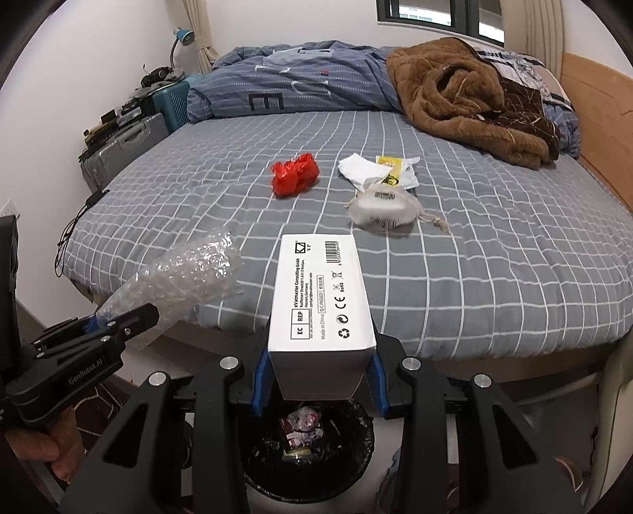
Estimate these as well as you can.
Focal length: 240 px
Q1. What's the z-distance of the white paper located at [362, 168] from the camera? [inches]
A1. 17 in or so.

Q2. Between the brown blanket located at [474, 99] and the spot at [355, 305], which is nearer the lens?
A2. The spot at [355, 305], it seems.

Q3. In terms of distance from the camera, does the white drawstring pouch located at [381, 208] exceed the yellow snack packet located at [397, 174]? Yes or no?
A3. no

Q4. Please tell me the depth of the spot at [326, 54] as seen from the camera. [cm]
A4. Close to 76 cm.

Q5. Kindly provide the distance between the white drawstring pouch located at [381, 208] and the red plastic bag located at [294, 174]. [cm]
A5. About 17 cm apart.

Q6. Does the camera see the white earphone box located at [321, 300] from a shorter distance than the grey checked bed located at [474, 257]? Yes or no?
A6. yes

